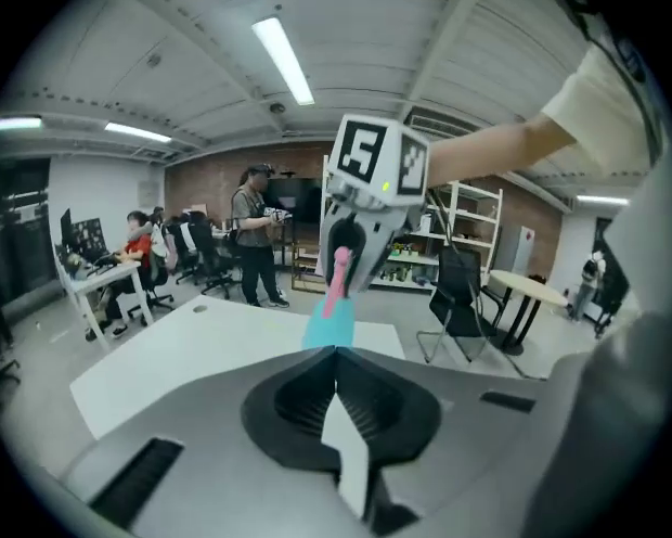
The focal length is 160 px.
For this image, determine the depth of point (397, 186).
a: 33 cm
b: 12 cm
c: 17 cm
d: 23 cm
b
Are the camera and point (216, 167) separated by more than 510 cm?
a: No
b: Yes
a
How far does the camera sit from point (287, 253)?
a: 322 cm
b: 558 cm
c: 185 cm
a
Depth of point (444, 299) from the viewer?
a: 68 cm
b: 135 cm
c: 96 cm
b
distance from point (216, 167) to point (444, 299)?
a: 469 cm
b: 756 cm
c: 1221 cm
a
Which is at less depth: point (229, 222) or point (204, 255)?
a: point (229, 222)
b: point (204, 255)
b
How far do you reckon point (287, 253) is from point (212, 207)?
a: 336 cm
b: 80 cm
c: 209 cm
d: 129 cm
c
Could you tell me how far apart point (204, 255) and point (229, 222) really are?
a: 16 cm
b: 75 cm
c: 35 cm
d: 164 cm
d
